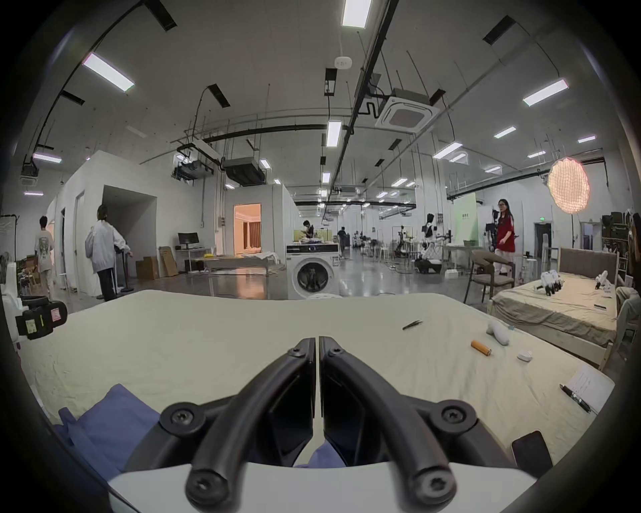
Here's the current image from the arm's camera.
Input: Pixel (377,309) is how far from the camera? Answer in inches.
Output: approx. 31.8 in
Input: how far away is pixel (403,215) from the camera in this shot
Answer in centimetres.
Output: approx. 776.1 cm
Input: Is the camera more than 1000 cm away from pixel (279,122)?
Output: nope
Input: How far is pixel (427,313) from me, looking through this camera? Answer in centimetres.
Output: approx. 70.4 cm
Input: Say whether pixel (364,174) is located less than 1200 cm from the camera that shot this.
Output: yep
